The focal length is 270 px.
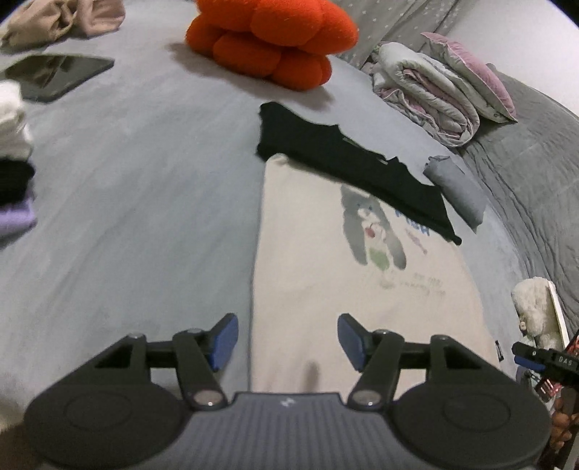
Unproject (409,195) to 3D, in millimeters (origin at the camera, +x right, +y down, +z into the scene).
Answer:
(201, -100, 406)

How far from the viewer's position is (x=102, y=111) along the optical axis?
9.10 inches

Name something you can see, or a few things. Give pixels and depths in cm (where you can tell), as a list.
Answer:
- rolled quilt [426, 90]: 84.7 cm
- cream T-shirt [361, 289]: 25.1 cm
- dark tablet [58, 76]
- grey bed [144, 181]: 21.1 cm

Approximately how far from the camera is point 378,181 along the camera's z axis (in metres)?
0.376

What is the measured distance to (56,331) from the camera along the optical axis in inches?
4.66

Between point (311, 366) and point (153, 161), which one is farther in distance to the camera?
point (153, 161)

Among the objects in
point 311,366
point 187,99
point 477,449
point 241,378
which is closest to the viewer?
point 477,449

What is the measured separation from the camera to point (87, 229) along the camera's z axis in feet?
0.533

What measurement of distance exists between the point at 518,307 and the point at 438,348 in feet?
1.988

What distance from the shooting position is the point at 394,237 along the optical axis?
13.02 inches

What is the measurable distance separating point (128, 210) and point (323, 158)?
0.243 metres

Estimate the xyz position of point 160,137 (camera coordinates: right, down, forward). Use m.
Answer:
(-0.133, -0.128, 0.250)

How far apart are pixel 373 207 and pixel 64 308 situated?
1.152 feet

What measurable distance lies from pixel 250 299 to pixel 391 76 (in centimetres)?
109.9

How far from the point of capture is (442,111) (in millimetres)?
890

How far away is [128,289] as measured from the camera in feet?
0.517

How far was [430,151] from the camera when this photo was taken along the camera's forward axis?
751 mm

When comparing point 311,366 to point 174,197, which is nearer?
point 311,366
